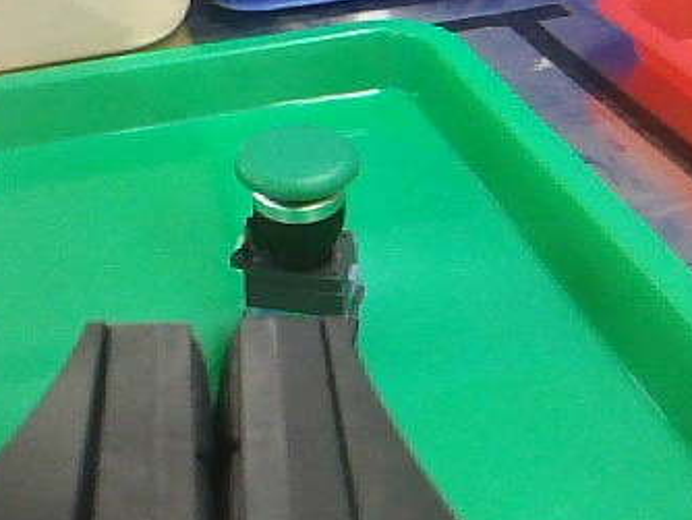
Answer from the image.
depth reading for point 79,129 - 462 mm
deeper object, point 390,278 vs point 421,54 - point 421,54
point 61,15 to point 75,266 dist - 181 mm
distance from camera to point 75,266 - 388 mm
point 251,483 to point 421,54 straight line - 414 mm
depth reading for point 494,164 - 418 mm
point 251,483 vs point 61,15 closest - point 251,483
